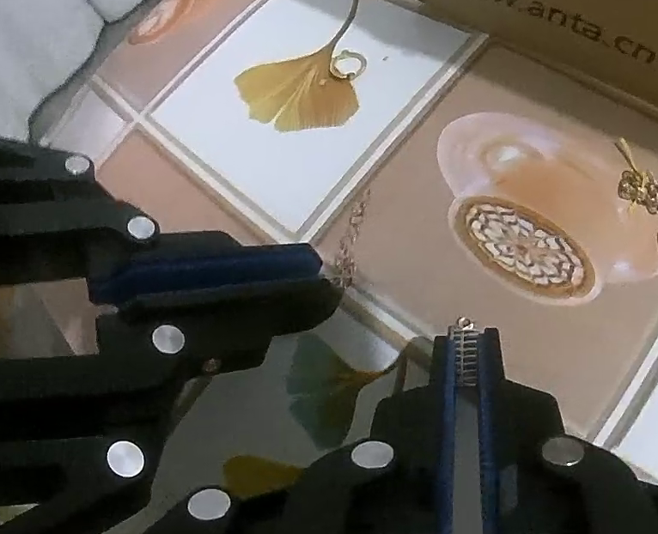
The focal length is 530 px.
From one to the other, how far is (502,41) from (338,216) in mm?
81

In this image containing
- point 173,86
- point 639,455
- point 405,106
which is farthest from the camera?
point 173,86

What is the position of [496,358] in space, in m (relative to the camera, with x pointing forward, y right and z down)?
(0.105, 0.034, 0.019)

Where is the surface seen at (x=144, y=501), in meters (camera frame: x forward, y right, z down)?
(0.088, -0.036, 0.043)

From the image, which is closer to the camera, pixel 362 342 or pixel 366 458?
pixel 366 458

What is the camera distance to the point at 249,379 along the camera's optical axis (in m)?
0.144

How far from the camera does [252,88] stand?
0.185 metres

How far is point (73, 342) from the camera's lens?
0.173 m

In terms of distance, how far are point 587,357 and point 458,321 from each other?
1.34 inches

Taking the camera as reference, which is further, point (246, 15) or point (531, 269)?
point (246, 15)

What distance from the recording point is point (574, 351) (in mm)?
118

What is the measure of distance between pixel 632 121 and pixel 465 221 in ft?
0.196

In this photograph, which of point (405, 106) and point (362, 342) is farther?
point (405, 106)

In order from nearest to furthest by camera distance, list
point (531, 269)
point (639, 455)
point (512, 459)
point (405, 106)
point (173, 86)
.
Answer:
1. point (512, 459)
2. point (639, 455)
3. point (531, 269)
4. point (405, 106)
5. point (173, 86)

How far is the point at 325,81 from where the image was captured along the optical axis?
0.175 m

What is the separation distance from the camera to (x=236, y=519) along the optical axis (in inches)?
2.87

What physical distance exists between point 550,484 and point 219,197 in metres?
0.133

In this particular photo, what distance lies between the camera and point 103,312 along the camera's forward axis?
0.560 ft

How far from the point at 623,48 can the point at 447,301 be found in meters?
0.087

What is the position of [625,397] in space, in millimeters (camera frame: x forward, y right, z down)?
(109, 69, 33)

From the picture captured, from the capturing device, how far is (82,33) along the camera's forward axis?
103.3 cm

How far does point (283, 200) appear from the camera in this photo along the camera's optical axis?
162mm

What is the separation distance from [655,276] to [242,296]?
4.03 inches
